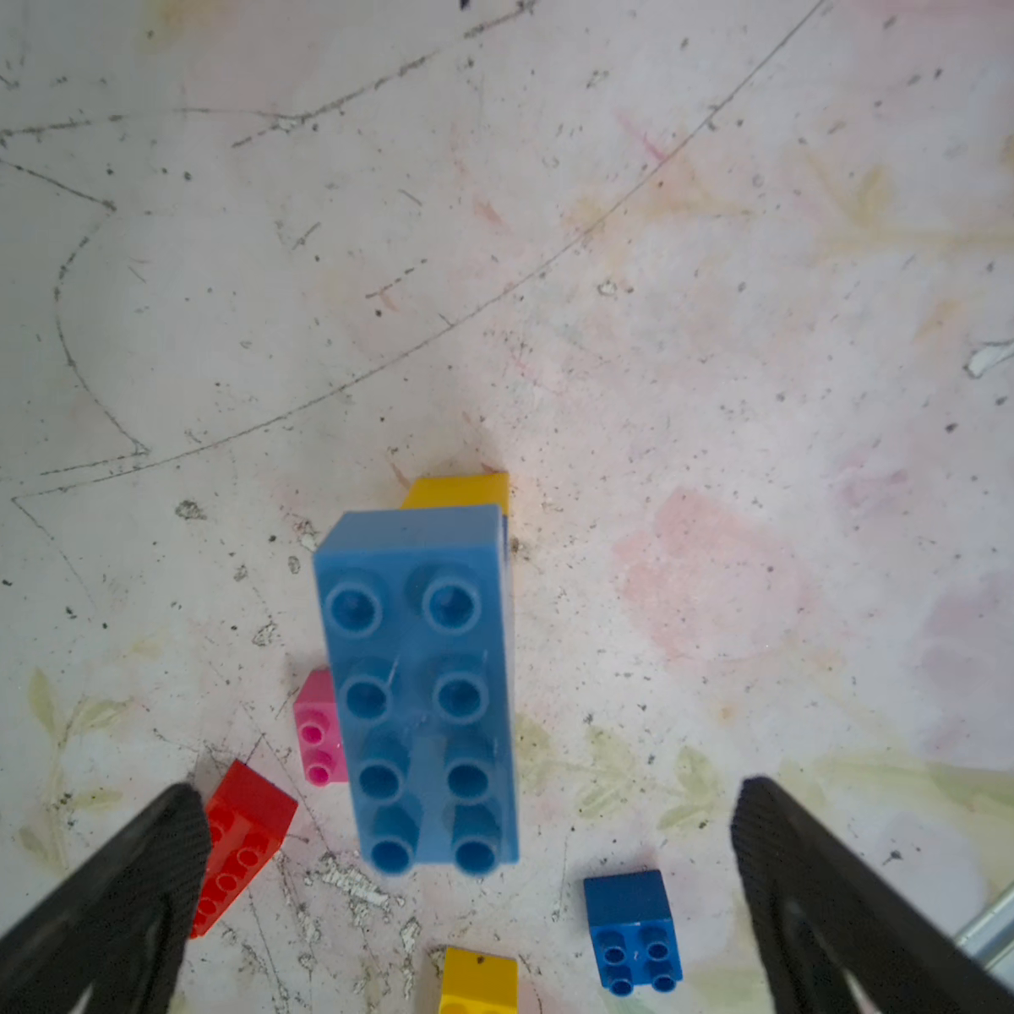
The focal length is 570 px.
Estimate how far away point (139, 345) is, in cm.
18.5
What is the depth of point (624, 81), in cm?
15.4
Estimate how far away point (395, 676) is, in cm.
9.7
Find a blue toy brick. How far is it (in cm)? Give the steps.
Position in the image: (417, 684)
Opposite edges: (334, 695), (509, 688)
Size in the image = √((509 - 334)² + (695 - 688)²) = 175 px
Physical size ≈ 3.0 cm
Distance from the camera = focal length · physical size / size in the image = 570 · 3.0 / 175 = 9.8 cm
